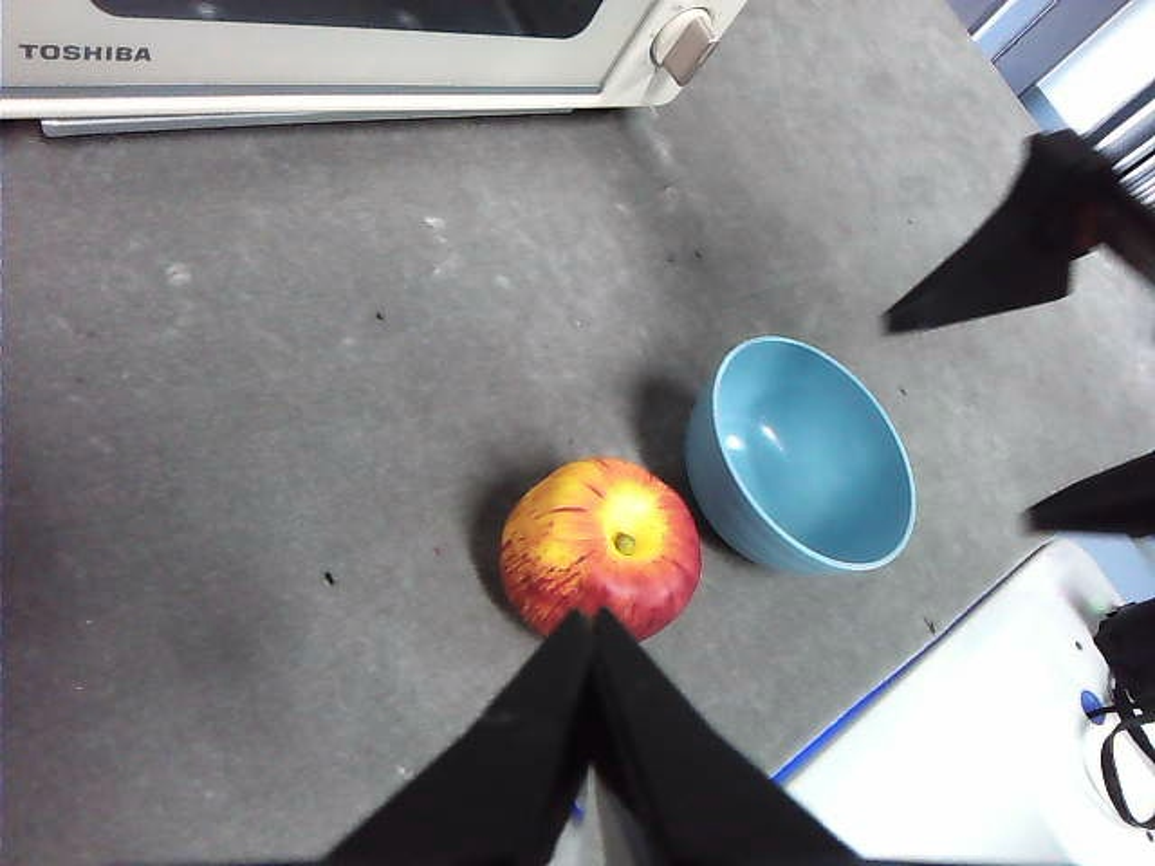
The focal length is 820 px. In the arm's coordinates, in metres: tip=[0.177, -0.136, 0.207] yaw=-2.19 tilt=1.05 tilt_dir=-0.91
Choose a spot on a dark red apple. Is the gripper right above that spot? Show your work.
Dark red apple: at (601, 545)
Spot straight below the gripper: (330, 843)
Offset right in the picture: about 0.069 m
Offset up in the picture: about 0.095 m
Picture right, in the arm's axes = (cos(yaw), sin(yaw)) = (cos(-2.19), sin(-2.19)) = (-0.580, -0.814)
Picture up, in the arm's axes = (-sin(yaw), cos(yaw)) = (0.814, -0.580)
Move = offset right * picture right + offset up * picture up = 0.069 * (-0.580, -0.814) + 0.095 * (0.814, -0.580) = (0.037, -0.111) m
Goal = tip + move = (0.177, -0.136) + (0.037, -0.111) = (0.214, -0.247) m
Distance to move = sqrt(0.037^2 + (-0.111)^2) = 0.117 m
Lined up (within 0.02 m)? 0.117 >= 0.02, so no
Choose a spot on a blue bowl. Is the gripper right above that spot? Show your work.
Blue bowl: at (803, 453)
Spot straight below the gripper: (330, 843)
Offset right in the picture: about 0.215 m
Offset up in the picture: about 0.203 m
Picture right, in the arm's axes = (cos(yaw), sin(yaw)) = (cos(-2.19), sin(-2.19)) = (-0.580, -0.814)
Picture up, in the arm's axes = (-sin(yaw), cos(yaw)) = (0.814, -0.580)
Move = offset right * picture right + offset up * picture up = 0.215 * (-0.580, -0.814) + 0.203 * (0.814, -0.580) = (0.041, -0.293) m
Goal = tip + move = (0.177, -0.136) + (0.041, -0.293) = (0.218, -0.429) m
Distance to move = sqrt(0.041^2 + (-0.293)^2) = 0.296 m
Lined up (within 0.02 m)? 0.296 >= 0.02, so no
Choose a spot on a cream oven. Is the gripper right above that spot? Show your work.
Cream oven: at (361, 62)
Spot straight below the gripper: (330, 843)
Offset right in the picture: about -0.055 m, ignoring height (the point only appears right of the landing spot because of the viewpoint)
Offset up in the picture: about 0.299 m
Picture right, in the arm's axes = (cos(yaw), sin(yaw)) = (cos(-2.19), sin(-2.19)) = (-0.580, -0.814)
Picture up, in the arm's axes = (-sin(yaw), cos(yaw)) = (0.814, -0.580)
Move = offset right * picture right + offset up * picture up = -0.055 * (-0.580, -0.814) + 0.299 * (0.814, -0.580) = (0.275, -0.129) m
Goal = tip + move = (0.177, -0.136) + (0.275, -0.129) = (0.452, -0.265) m
Distance to move = sqrt(0.275^2 + (-0.129)^2) = 0.304 m
Lined up (within 0.02 m)? 0.304 >= 0.02, so no
